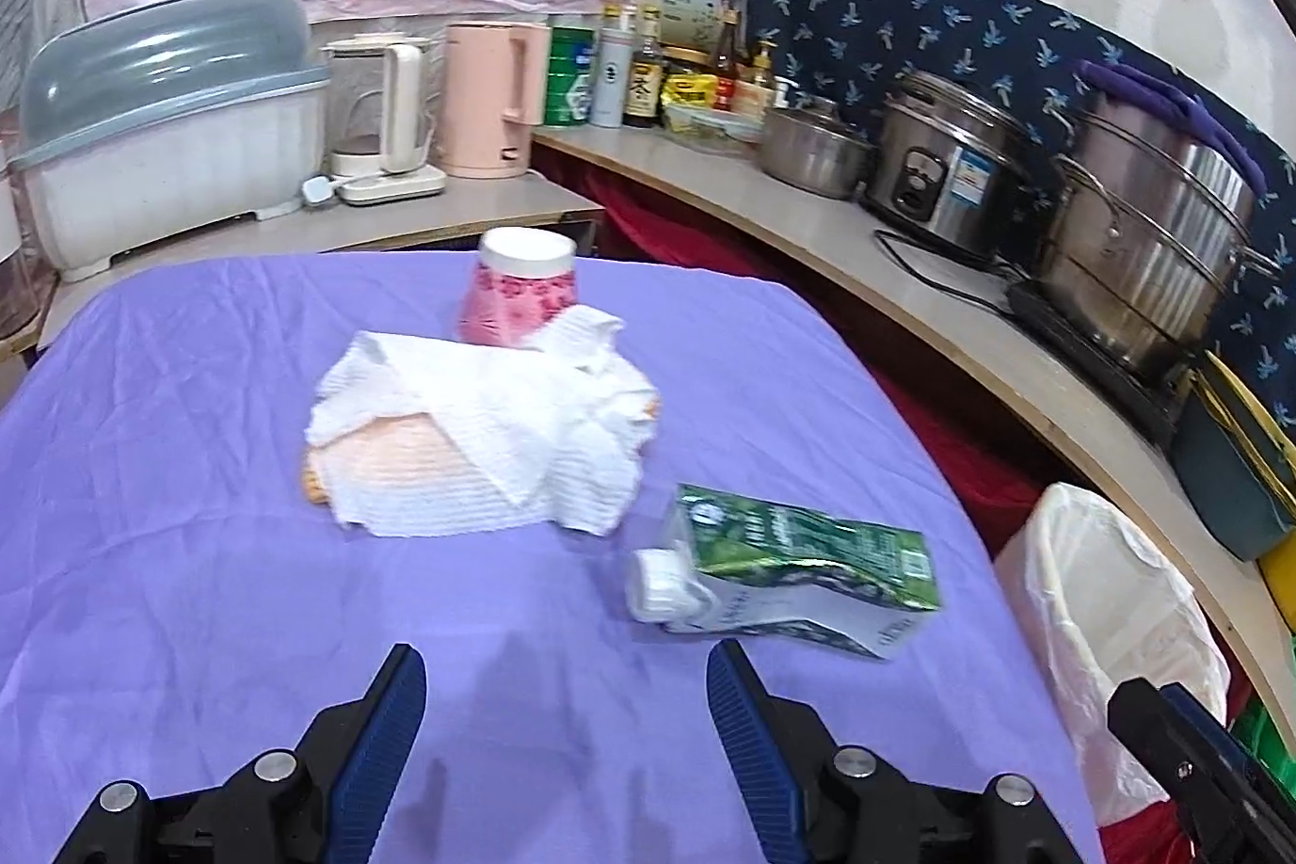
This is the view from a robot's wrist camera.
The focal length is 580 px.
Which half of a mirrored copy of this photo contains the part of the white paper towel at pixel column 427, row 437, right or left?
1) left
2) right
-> 2)
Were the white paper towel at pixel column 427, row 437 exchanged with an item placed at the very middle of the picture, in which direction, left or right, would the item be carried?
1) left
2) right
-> 1)
